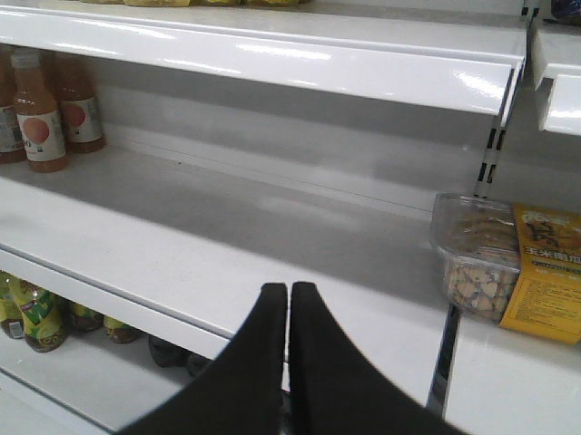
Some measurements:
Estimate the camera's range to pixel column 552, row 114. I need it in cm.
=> 23 cm
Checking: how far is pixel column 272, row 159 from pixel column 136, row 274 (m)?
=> 0.31 m
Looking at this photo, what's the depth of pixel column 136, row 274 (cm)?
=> 56 cm
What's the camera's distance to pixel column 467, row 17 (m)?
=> 0.47 m
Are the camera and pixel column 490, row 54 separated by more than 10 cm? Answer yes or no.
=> Yes
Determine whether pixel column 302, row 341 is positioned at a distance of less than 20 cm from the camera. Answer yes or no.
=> Yes
